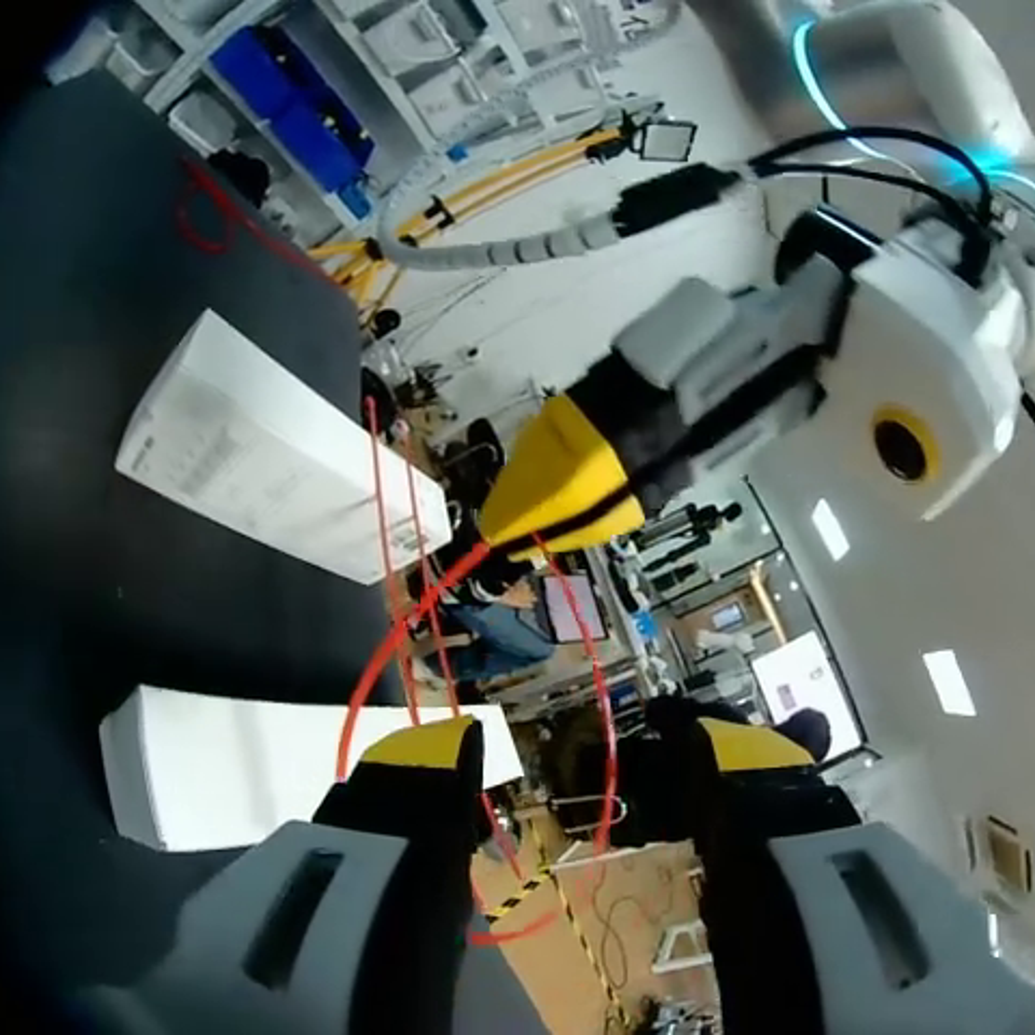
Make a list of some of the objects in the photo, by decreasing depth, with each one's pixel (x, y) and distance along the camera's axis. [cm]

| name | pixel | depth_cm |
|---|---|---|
| computer monitor | [561, 622] | 154.7 |
| white box | [223, 432] | 20.1 |

